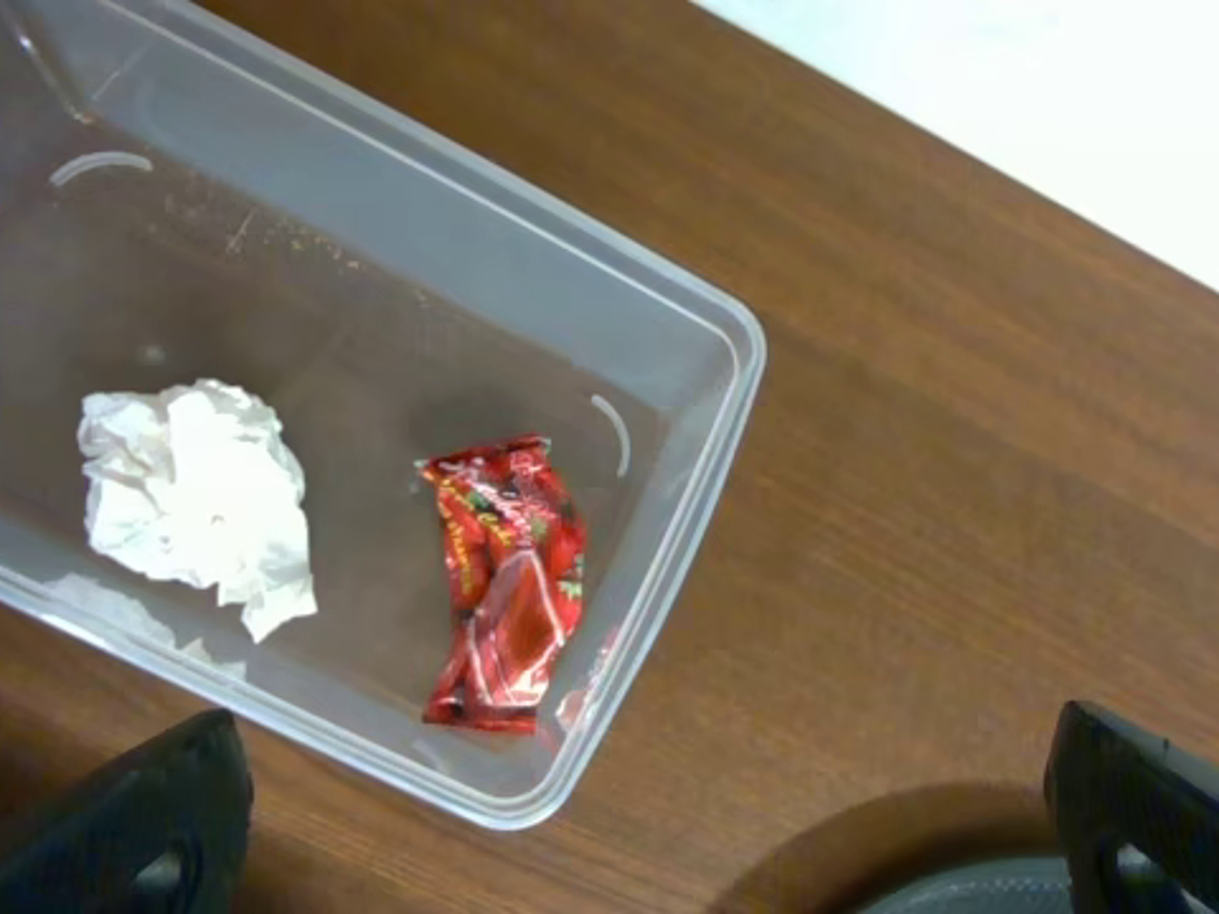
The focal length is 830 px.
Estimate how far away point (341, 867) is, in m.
0.306
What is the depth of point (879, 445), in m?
0.398
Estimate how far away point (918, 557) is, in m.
0.388
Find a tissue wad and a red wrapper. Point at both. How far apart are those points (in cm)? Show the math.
Tissue wad: at (191, 470), depth ≈ 28.3 cm
Red wrapper: at (514, 529), depth ≈ 32.1 cm
Offset in the image plane ≈ 10.7 cm
Depth offset = 32.1 - 28.3 = 3.8 cm
Distance = √(offset in the image plane² + depth offset²) = √(10.7² + 3.8²) = 11.4 cm
